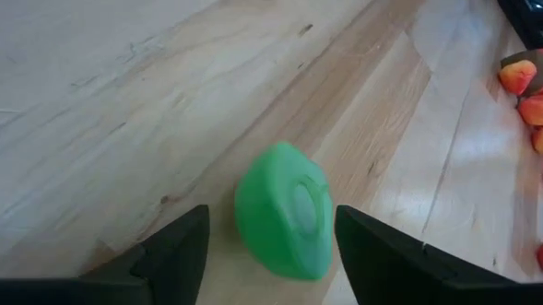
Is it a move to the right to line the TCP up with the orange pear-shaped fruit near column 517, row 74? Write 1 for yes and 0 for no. 1
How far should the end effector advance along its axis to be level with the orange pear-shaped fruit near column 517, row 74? 236 millimeters
